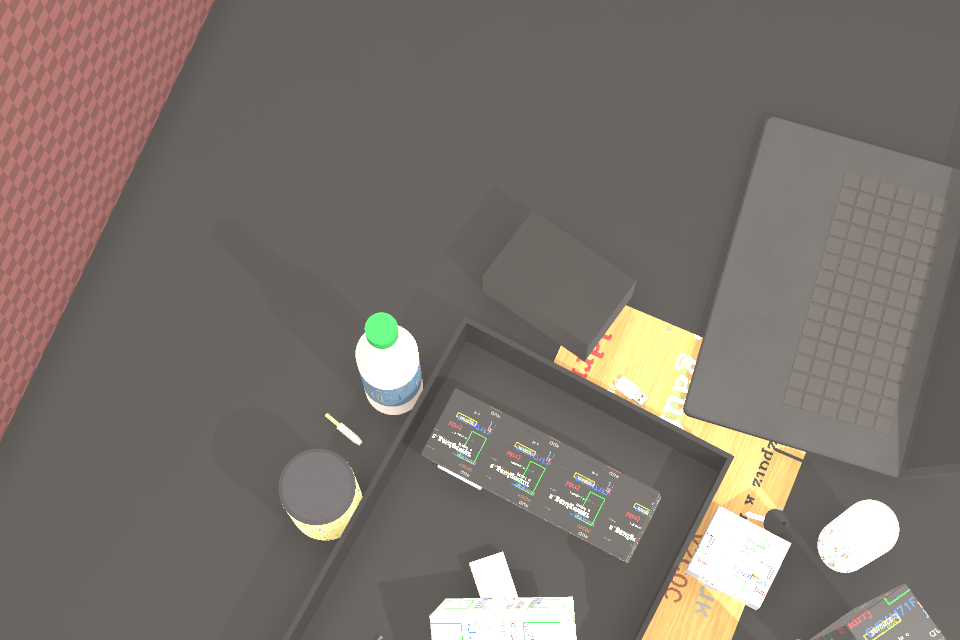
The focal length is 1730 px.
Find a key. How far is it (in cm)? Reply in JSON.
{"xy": [772, 520], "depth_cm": 174.0}
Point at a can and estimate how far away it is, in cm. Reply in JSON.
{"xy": [858, 536], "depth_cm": 160.6}
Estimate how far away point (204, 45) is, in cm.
188.4
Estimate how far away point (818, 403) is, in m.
1.762
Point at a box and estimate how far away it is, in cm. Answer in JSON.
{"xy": [542, 475], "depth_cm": 165.0}
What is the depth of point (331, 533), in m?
1.698
